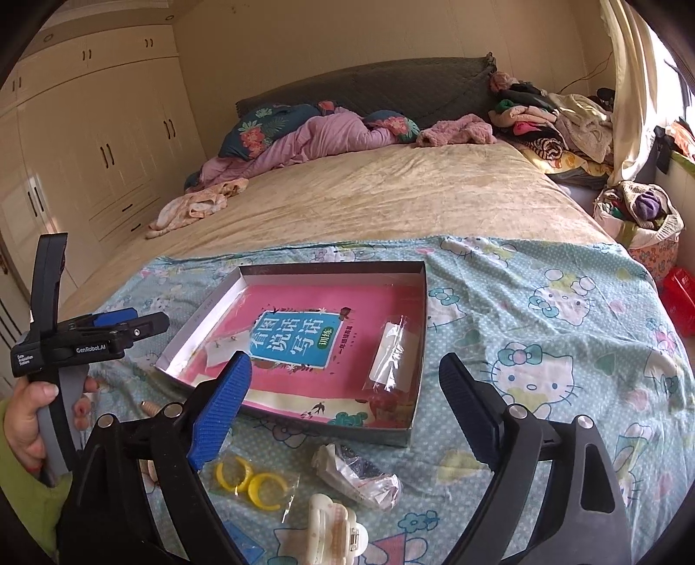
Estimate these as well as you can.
1. farther from camera: the spot at column 470, row 460 or the spot at column 425, row 231?
spot at column 425, row 231
2. From the camera, how far is the spot at column 463, row 174 (m)? Leave out the unit.
0.736
3. Which is the more faraway one, the spot at column 457, row 89 or the spot at column 335, row 84?
spot at column 335, row 84
4. Is the separation between the spot at column 296, row 375 and the camera under 0.1 meters?
No.
5. From the camera, how far is the spot at column 422, row 146 (m)? Leave out the unit.
1.175
